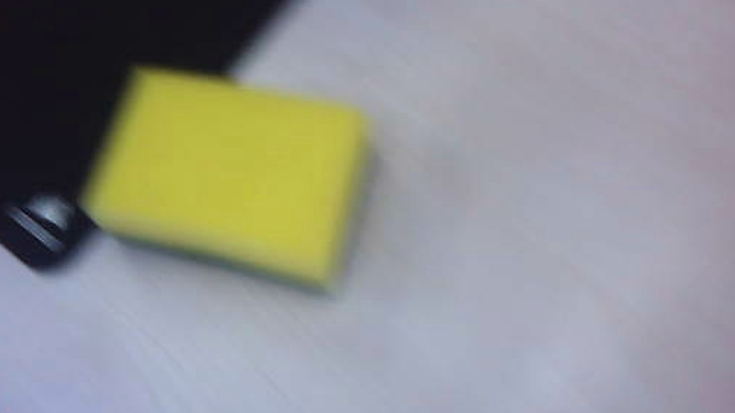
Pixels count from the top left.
Q1. Looking at this picture, how long is the yellow block located at 233,175? Answer in a sentence.
A1. Lengthwise, the yellow block located at 233,175 comes in at around 10.7 cm.

Q2. Determine the physical width of the yellow block located at 233,175. Answer in a sentence.
A2. A grasp on the yellow block located at 233,175 requires a jaw opening of about 7.1 cm.

Q3. From this vantage point, how far off is the yellow block located at 233,175? Answer in a sentence.
A3. Looking through the camera, the yellow block located at 233,175 is about 25.7 cm away.

